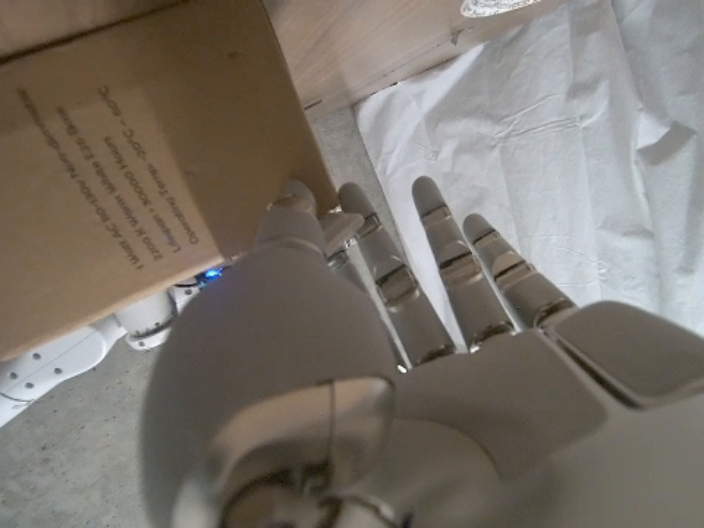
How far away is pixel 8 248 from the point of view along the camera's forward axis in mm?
130

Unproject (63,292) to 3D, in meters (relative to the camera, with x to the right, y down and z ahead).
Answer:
(-0.107, 0.010, 0.136)

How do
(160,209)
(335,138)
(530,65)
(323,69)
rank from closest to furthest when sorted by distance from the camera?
(160,209) → (323,69) → (530,65) → (335,138)

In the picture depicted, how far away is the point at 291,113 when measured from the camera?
14.5cm

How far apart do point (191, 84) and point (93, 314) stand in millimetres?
91

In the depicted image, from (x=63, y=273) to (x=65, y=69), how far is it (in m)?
0.066

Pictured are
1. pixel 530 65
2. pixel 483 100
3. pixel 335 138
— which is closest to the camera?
pixel 530 65

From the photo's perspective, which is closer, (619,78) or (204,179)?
(204,179)

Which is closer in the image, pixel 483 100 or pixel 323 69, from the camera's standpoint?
pixel 323 69

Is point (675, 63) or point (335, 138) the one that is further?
point (335, 138)

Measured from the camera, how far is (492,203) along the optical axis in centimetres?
80.5

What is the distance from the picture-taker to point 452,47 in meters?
0.537

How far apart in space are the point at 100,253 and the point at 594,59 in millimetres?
713

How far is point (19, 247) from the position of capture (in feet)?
0.428

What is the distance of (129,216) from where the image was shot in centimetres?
13.7

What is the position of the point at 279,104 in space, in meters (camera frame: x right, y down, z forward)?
(-0.029, -0.061, 0.144)

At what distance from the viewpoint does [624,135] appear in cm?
52.4

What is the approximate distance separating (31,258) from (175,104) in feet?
0.237

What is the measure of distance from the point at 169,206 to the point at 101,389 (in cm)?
82.6

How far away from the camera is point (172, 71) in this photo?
0.133 meters

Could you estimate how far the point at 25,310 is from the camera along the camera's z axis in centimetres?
13.5

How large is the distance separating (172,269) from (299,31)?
0.142 metres

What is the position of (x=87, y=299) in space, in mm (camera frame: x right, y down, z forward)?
(-101, 13, 139)
